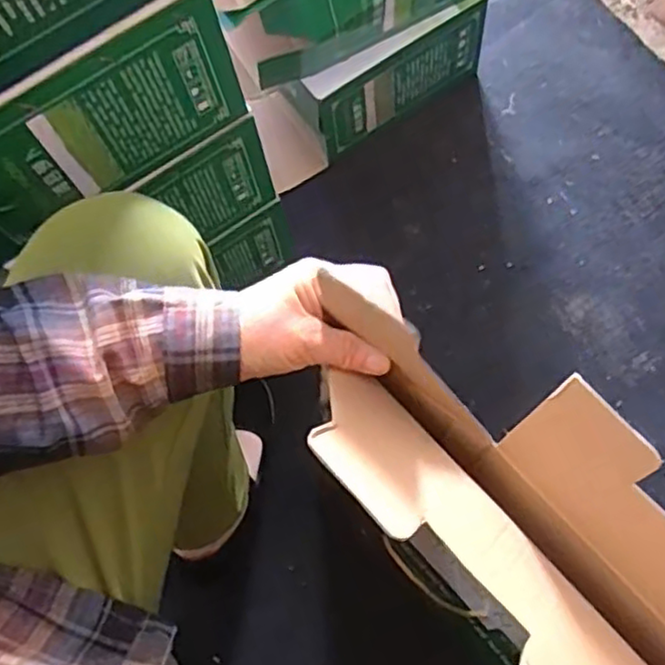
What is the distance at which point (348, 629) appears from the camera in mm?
731

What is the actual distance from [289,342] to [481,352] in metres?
0.52

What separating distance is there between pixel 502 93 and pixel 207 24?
59.9 cm

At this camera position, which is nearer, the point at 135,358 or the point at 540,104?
the point at 135,358

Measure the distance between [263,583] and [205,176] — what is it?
1.440 feet

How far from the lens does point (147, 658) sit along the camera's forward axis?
437 millimetres

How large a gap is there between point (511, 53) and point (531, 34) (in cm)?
4.3

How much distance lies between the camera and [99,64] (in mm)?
514

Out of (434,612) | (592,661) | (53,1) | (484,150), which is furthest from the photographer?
(484,150)

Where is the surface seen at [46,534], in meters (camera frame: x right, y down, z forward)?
(-0.206, 0.148, 0.494)

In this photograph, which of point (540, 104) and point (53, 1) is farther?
point (540, 104)

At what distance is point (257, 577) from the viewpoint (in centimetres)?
74.5

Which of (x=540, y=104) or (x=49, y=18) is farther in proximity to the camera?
(x=540, y=104)

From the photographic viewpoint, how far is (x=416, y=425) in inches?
16.45

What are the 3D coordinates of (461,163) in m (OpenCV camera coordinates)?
(0.183, -0.234, 0.955)

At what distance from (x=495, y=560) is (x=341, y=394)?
0.413 feet

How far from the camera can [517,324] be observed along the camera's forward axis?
0.86 m

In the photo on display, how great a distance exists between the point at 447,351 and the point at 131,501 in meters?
0.48

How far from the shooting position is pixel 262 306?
15.79 inches

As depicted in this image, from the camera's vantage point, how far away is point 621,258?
0.88 metres

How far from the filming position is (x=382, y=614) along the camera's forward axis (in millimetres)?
734

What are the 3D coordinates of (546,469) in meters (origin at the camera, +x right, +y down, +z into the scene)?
(0.123, 0.079, 0.375)

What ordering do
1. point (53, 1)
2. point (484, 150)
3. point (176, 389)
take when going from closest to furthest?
point (176, 389) → point (53, 1) → point (484, 150)
